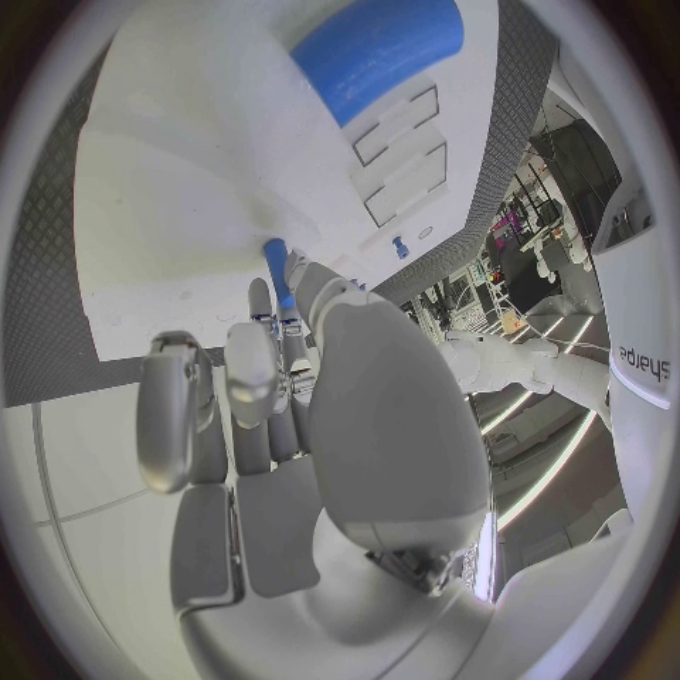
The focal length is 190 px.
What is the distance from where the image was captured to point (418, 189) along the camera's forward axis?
0.405 feet

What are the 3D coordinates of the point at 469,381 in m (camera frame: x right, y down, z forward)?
(0.269, 0.067, 0.319)

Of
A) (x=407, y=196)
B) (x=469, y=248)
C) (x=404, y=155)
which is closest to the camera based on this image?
(x=404, y=155)

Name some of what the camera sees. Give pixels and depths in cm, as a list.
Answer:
- small blue peg (276, 268): 12.0 cm

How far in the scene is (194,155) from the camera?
0.058m

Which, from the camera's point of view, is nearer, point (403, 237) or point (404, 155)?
point (404, 155)

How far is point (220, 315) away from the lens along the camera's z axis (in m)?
0.189

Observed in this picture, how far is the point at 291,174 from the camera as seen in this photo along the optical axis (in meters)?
0.094

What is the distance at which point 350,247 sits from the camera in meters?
0.193

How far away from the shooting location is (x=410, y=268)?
36.0 centimetres

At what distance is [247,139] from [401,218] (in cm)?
15.9

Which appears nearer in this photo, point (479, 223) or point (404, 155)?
point (404, 155)

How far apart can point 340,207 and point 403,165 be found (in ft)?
0.179

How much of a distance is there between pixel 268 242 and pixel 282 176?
4.1 centimetres

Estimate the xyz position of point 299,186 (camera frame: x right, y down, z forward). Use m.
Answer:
(-0.021, -0.077, 0.104)

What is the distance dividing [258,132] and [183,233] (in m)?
0.062

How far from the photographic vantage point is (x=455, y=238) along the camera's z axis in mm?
311

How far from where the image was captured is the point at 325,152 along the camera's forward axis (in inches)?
3.53
